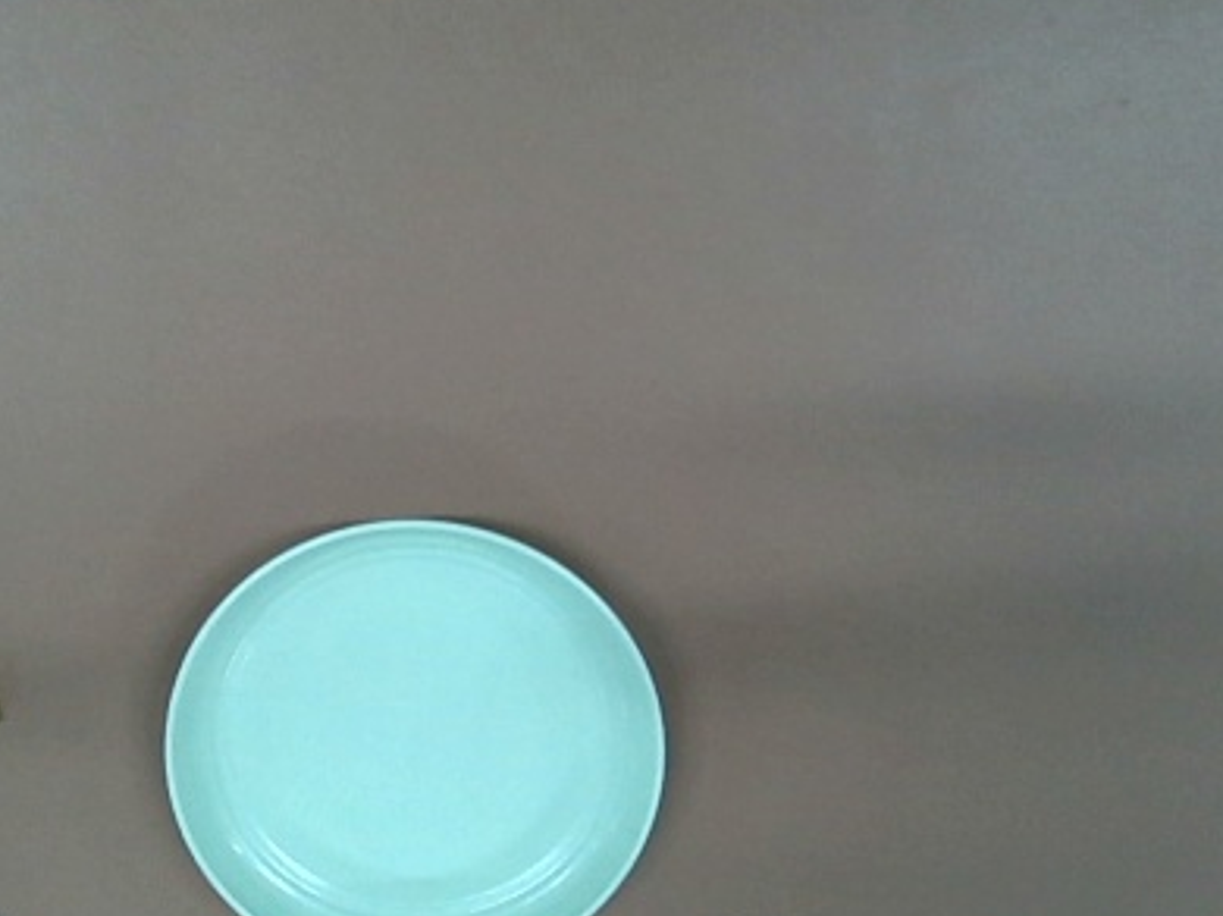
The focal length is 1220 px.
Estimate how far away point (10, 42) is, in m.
0.447
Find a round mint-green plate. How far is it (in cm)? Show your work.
Pixel: (421, 741)
Edge pixels: (167, 751), (663, 751)
Size in the image = 663 - 167 = 496 px
True size ≈ 19.8 cm
Distance from the camera = focal length × true size / size in the image = 1220 × 19.8 / 496 = 48.7 cm
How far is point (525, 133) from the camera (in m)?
0.453
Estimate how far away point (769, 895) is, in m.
0.520
